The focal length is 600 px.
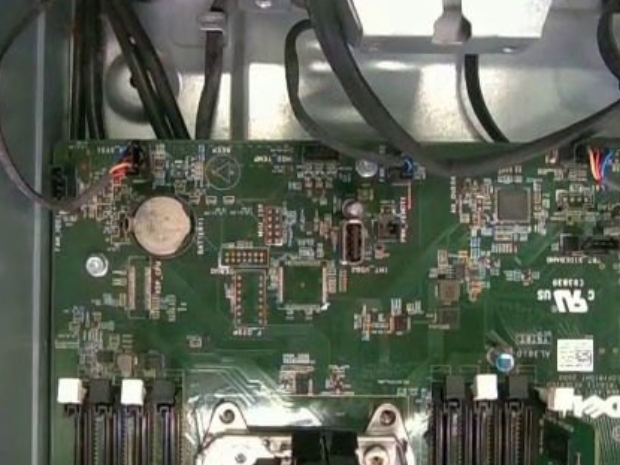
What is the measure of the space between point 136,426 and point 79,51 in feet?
0.456

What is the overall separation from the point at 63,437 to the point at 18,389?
2.7 centimetres

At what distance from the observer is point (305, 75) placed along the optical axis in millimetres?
223

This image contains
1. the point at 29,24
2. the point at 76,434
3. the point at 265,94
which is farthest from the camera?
the point at 265,94

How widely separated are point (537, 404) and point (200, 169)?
0.459 ft

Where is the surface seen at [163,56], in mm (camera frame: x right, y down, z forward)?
(-56, -67, 224)

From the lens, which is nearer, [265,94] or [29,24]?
[29,24]

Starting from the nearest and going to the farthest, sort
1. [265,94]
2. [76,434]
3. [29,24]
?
[29,24] → [76,434] → [265,94]

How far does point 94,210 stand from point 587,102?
7.34 inches

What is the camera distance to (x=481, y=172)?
0.663 ft

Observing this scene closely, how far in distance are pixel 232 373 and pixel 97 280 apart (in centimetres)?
5.7

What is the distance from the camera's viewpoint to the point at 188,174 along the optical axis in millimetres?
207

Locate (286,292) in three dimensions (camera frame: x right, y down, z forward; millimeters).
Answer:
(-8, 21, 208)

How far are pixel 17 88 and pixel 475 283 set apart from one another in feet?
0.542

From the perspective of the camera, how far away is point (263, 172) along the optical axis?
0.683 feet

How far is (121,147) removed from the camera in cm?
20.7

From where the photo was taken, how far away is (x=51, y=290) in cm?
20.5

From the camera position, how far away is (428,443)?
0.208 metres

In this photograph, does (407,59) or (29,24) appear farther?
(407,59)

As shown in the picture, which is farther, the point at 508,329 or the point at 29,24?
the point at 508,329

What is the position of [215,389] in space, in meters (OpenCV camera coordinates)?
(-0.033, 0.055, 0.206)

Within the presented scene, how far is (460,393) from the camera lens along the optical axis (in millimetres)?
201

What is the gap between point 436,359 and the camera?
209 mm
